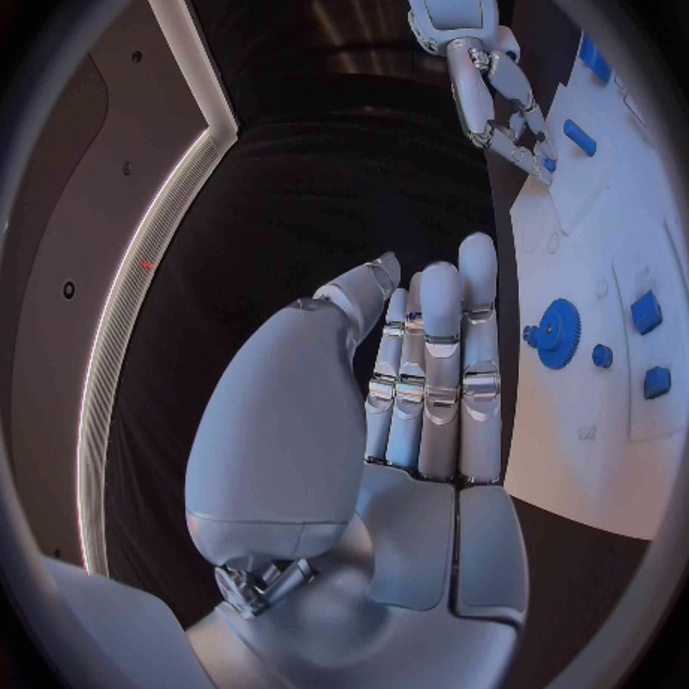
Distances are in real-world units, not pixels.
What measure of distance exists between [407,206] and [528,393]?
66.0 cm

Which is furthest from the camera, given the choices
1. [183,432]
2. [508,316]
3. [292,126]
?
[292,126]

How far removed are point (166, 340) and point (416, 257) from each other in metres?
1.09

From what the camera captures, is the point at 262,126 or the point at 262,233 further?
the point at 262,126

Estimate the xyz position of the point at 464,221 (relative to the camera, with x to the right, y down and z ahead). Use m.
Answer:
(0.442, -0.365, 0.629)

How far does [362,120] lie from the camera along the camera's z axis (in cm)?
85.8

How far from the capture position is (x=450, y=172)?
695 mm

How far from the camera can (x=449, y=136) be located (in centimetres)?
75.7

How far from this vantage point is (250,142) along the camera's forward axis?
1.02 metres

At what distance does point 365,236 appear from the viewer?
665 mm

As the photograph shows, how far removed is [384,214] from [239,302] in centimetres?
59.1

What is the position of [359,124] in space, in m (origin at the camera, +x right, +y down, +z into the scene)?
(0.078, -0.943, 0.850)

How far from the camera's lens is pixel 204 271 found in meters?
0.78

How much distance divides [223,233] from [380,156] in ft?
2.55

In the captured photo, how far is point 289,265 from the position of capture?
0.69 meters

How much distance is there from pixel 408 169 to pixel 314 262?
1.733ft

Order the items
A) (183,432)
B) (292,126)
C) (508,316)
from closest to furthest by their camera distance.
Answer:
1. (508,316)
2. (183,432)
3. (292,126)

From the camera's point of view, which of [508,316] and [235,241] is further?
[235,241]

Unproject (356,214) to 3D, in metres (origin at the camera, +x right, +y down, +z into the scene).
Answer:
(0.043, -0.383, 0.694)

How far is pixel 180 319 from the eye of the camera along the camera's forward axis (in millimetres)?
748

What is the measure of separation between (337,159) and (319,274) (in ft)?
1.70

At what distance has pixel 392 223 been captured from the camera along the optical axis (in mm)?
664
